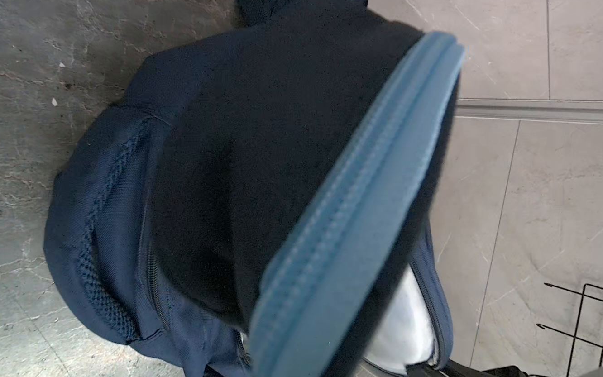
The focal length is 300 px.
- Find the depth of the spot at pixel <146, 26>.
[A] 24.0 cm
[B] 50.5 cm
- [A] 24.0 cm
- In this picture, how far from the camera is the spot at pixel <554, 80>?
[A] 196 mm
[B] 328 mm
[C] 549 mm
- [C] 549 mm
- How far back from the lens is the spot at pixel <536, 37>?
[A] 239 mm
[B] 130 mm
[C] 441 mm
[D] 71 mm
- [C] 441 mm
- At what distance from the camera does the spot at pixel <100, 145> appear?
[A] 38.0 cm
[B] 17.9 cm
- [B] 17.9 cm
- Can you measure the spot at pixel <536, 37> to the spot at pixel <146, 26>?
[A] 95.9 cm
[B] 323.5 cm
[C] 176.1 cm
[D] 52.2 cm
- [D] 52.2 cm
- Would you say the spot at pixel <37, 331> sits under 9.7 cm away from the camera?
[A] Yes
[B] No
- [B] No
